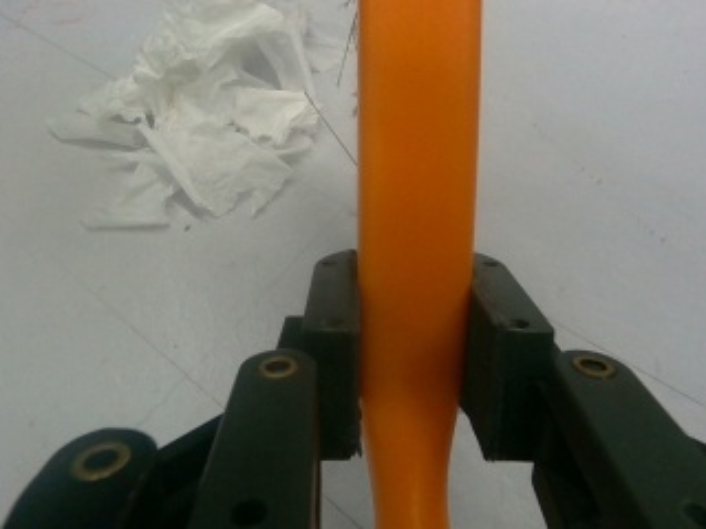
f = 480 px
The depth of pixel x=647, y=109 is 0.220 m.
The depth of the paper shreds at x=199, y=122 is 0.229 m.
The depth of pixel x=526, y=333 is 0.074 m.
